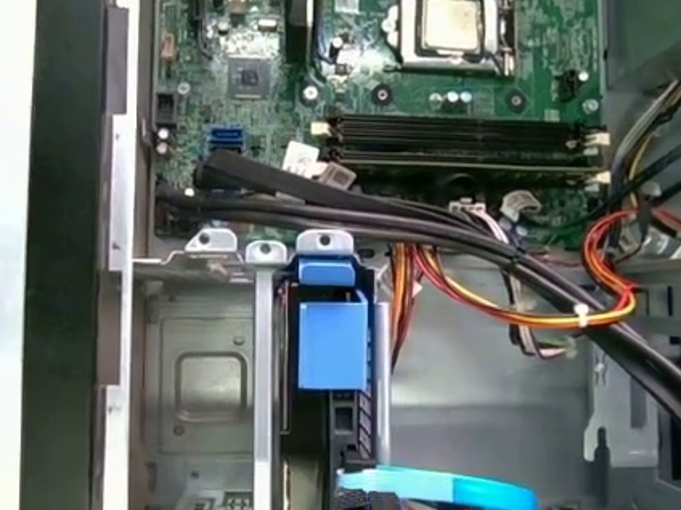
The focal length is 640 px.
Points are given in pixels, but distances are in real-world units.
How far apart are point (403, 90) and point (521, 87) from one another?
66 millimetres

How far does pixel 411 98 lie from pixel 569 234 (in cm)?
11.4

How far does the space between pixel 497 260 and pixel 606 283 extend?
0.06m

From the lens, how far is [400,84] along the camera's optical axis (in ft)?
1.13

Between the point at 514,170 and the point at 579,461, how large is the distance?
17.0 centimetres

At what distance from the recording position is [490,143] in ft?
1.12

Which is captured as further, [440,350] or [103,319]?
[440,350]

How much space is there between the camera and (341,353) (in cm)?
19.1

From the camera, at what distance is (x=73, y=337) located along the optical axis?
167 mm

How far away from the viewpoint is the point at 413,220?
0.27 metres

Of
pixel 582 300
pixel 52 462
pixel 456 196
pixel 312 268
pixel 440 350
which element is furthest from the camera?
pixel 440 350

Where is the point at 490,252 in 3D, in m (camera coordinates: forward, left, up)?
(0.282, -0.066, 0.001)

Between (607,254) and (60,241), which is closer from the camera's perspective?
(60,241)

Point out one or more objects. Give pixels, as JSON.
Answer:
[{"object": "blue data cable", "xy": [442, 488]}]

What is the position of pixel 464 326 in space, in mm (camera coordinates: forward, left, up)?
(356, -70, -40)

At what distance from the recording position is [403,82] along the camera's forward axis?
0.35 meters

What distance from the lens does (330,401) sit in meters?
0.19

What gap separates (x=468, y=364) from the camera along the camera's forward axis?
35.4 cm
